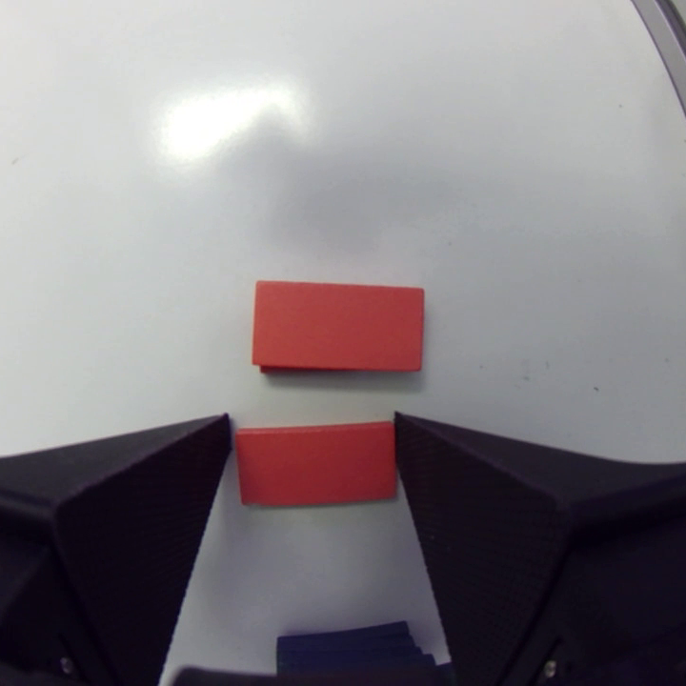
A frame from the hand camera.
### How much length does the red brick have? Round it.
4 cm

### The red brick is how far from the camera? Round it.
11 cm

